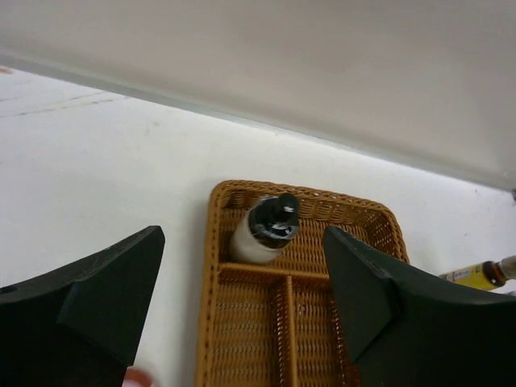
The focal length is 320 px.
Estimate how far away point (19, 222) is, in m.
0.38
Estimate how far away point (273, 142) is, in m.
0.57
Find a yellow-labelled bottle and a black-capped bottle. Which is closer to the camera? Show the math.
Yellow-labelled bottle: pixel (488, 276), depth ~ 42.8 cm
Black-capped bottle: pixel (269, 225), depth ~ 34.5 cm
Compare the depths: 34.5 < 42.8
Closer: black-capped bottle
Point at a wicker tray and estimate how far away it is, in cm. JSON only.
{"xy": [269, 326], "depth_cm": 40.1}
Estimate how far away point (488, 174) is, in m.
0.71
